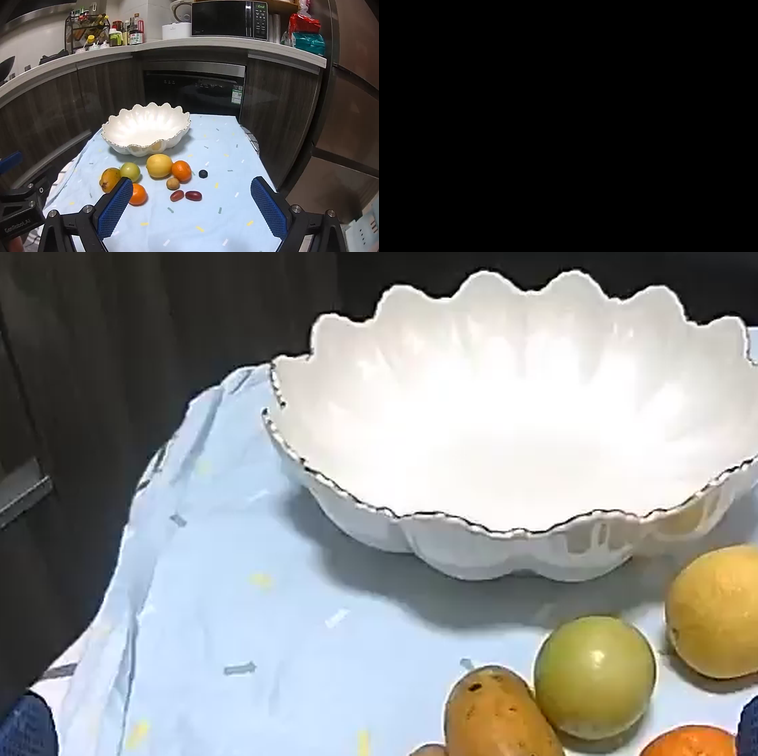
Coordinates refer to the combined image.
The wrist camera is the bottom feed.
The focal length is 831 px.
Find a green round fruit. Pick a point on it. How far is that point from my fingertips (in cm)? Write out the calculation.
Where the fingertips would meet: at (394, 671), depth ≈ 13.1 cm
Green round fruit: at (593, 676), depth ≈ 28.7 cm
Ahead = object depth − fingertip depth = 28.7 − 13.1 = 15.6 cm
Right of the fingertips ≈ 7.1 cm
Down from the fingertips ≈ 4.5 cm
Distance = √(ahead² + right² + down²) = √(15.6² + 7.1² + 4.5²) = 17.7 cm
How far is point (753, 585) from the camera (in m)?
0.304
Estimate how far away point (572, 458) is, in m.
0.473
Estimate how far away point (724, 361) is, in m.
0.461
